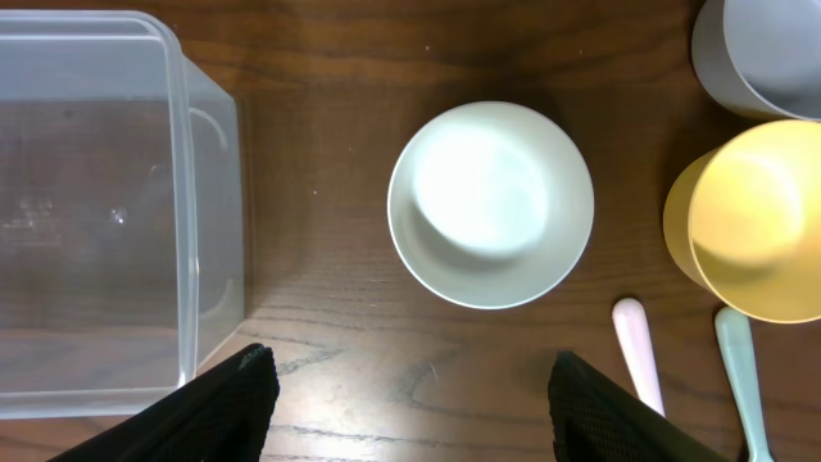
Which is closer to the hand's fingertips, the white plastic utensil at [629, 309] or the yellow cup?
white plastic utensil
The gripper must shift which way to line up with the bowl at [491, 188], left or right?
right
The container at [121, 199] sideways from the fingers: how far? [mm] A rough figure will do. Positive means left.
200
Along the direction of approach, how far does the container at [121, 199] lie ahead of the tips? [mm] A rough figure will do.
197
How far forward is the bowl at [491, 188], measured from the fingertips along where the gripper points? [mm] A rough figure will do.
199
